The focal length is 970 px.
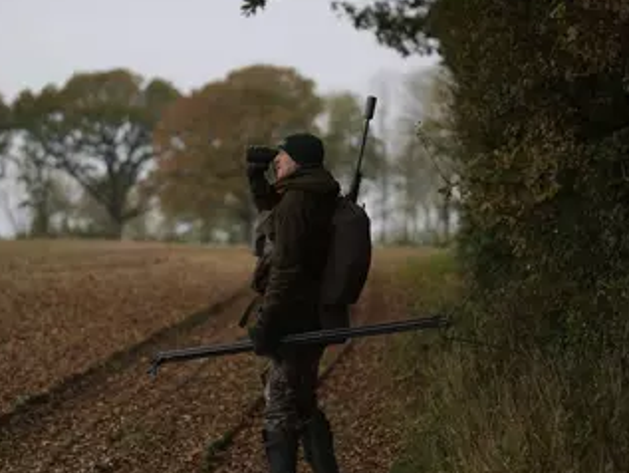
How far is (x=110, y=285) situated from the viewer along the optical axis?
2062cm

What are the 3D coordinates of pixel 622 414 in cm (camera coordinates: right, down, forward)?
(159, 92, 523)

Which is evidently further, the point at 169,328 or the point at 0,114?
the point at 0,114

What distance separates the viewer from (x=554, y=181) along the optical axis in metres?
7.31

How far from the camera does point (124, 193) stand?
6374cm

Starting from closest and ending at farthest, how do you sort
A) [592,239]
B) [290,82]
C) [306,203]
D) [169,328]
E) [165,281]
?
[306,203], [592,239], [169,328], [165,281], [290,82]

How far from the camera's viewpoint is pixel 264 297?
6.03 meters

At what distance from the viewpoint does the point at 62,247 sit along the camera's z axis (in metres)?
35.7

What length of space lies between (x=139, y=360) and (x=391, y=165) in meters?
49.0

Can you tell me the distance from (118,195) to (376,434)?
5627cm

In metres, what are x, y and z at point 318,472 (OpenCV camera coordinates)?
(0.02, 1.54, 6.43)

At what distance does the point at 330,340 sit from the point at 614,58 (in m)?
2.44

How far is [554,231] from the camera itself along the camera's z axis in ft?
25.7

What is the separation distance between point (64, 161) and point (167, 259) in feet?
113

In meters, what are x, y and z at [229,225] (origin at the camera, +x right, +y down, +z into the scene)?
(-5.84, -0.75, 66.05)

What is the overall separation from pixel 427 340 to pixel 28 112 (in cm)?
5593

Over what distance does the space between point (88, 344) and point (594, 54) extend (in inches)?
359

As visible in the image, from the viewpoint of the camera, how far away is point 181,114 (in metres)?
52.6

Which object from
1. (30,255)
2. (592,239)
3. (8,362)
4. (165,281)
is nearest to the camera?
(592,239)

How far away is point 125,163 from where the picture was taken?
6356 centimetres

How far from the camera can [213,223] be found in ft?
199

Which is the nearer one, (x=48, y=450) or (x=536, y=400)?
(x=536, y=400)

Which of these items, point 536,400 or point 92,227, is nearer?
point 536,400
